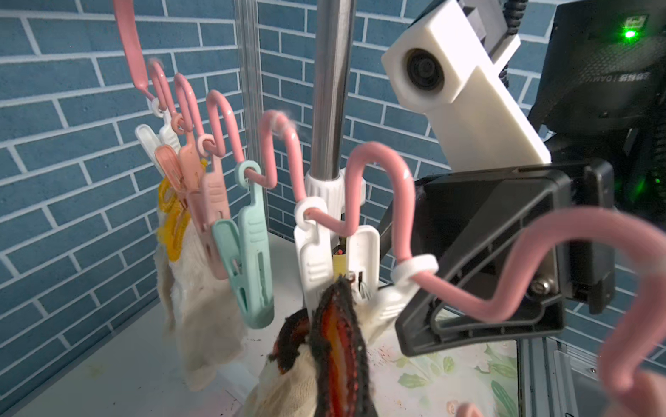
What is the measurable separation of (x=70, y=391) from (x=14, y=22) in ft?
1.557

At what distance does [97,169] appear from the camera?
18.27 inches

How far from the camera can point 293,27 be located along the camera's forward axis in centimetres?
60.0

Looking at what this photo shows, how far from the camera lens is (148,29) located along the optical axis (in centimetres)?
47.8

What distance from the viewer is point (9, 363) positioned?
1.379ft

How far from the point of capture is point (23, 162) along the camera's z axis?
386 mm

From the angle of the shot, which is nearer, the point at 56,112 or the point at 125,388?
the point at 56,112

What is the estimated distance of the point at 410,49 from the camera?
12.0 cm

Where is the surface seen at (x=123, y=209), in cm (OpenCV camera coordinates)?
(-36.4, 0.4, 51.5)

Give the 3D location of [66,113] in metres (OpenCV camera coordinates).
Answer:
(-0.362, -0.120, 0.413)

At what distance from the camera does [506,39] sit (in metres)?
0.129

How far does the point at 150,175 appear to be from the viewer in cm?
54.2

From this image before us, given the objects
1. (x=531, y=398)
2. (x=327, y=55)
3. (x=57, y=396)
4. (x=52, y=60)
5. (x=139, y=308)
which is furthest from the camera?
(x=139, y=308)

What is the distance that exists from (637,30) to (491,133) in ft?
0.274

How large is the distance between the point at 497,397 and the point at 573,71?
0.537 m

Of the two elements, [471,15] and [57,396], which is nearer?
[471,15]

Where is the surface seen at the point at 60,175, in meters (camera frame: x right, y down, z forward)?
(-0.384, -0.043, 0.423)

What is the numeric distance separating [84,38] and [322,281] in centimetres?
50.5

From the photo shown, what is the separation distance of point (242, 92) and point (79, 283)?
1.539 ft

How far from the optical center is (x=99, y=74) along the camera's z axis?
436 mm

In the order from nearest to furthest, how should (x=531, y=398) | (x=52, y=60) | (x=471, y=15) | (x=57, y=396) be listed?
(x=471, y=15) < (x=52, y=60) < (x=57, y=396) < (x=531, y=398)

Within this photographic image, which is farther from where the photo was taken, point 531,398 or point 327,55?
point 531,398

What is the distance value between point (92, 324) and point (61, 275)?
11.3 centimetres
